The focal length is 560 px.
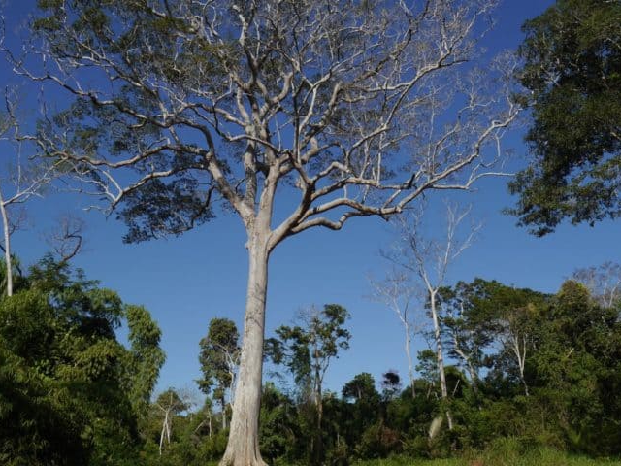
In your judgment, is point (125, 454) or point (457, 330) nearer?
point (125, 454)

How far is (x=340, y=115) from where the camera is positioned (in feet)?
41.1

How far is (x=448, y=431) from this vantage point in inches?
677

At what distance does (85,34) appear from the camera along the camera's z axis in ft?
34.9

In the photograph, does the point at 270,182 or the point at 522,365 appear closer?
the point at 270,182

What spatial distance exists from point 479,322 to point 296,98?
22.0 m

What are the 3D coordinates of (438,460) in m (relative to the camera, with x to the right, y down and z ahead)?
(2.67, 4.78, 11.85)

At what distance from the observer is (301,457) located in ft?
65.9

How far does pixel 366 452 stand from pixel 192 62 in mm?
14653

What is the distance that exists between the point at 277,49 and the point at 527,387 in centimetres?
1832

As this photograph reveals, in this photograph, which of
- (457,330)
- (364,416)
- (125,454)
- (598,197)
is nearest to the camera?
(125,454)

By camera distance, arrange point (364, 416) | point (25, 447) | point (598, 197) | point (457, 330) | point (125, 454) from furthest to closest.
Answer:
point (457, 330)
point (364, 416)
point (598, 197)
point (125, 454)
point (25, 447)

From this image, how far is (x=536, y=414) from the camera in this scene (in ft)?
56.1

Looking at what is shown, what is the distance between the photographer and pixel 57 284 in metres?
14.1

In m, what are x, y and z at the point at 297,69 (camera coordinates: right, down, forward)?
(-0.24, -2.96, 10.13)

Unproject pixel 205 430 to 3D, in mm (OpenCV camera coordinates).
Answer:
(-6548, 12259, 34552)

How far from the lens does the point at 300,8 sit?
34.3 ft

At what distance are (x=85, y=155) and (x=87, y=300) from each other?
4637mm

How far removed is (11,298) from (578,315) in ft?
49.6

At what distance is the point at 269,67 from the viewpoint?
12102mm

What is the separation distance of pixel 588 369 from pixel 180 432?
21.4 meters

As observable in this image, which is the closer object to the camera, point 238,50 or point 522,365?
point 238,50

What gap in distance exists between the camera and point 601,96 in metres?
13.0
